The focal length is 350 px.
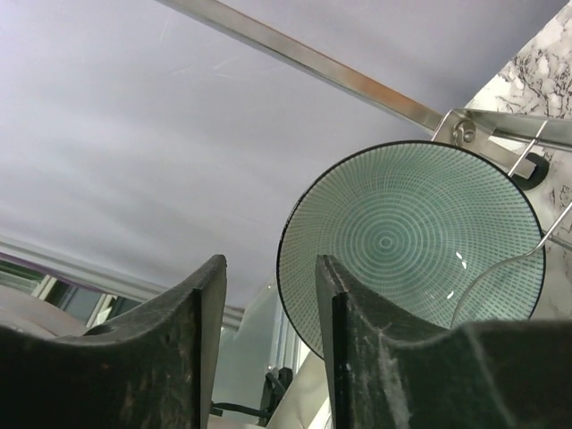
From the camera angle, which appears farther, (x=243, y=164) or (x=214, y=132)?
(x=243, y=164)

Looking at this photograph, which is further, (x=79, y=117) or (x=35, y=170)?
(x=35, y=170)

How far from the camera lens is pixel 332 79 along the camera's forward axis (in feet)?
0.609

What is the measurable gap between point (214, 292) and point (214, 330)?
13 mm

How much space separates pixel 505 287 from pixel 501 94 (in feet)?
0.609

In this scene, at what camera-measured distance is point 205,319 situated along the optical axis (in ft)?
0.346

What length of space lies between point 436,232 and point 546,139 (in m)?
0.063

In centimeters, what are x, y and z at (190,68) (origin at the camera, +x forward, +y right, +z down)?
(35.2, -9.8, -14.9)

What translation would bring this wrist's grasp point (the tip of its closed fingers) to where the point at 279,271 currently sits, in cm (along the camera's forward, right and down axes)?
(0.8, 0.3, 0.6)

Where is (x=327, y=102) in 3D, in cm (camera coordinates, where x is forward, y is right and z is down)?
(36.5, 4.1, -11.8)

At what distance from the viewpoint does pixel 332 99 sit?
0.362 m

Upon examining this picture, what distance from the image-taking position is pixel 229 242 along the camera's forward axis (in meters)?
0.571

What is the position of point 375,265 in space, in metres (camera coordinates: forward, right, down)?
(0.177, 0.044, 0.025)

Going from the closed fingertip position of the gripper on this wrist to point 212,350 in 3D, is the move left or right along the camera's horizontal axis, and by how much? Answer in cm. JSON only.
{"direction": "left", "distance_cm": 1.8}

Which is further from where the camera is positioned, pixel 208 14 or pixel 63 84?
pixel 63 84

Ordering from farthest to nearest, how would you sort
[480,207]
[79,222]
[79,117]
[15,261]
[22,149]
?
[15,261], [79,222], [22,149], [79,117], [480,207]

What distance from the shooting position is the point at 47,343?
41 millimetres

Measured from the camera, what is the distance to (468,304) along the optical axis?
0.167 metres

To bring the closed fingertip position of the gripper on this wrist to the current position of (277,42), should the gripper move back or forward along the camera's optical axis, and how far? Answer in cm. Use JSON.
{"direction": "forward", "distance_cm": 2.5}

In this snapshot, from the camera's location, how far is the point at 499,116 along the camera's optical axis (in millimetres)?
170

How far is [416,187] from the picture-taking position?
159 mm

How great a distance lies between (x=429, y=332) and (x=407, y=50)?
1.037ft

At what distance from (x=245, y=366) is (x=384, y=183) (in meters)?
0.529

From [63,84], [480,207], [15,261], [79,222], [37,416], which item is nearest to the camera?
[37,416]

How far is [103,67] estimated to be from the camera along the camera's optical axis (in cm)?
36.1

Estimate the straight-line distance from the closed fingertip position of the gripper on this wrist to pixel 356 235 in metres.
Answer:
0.046

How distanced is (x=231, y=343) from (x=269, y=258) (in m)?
0.250
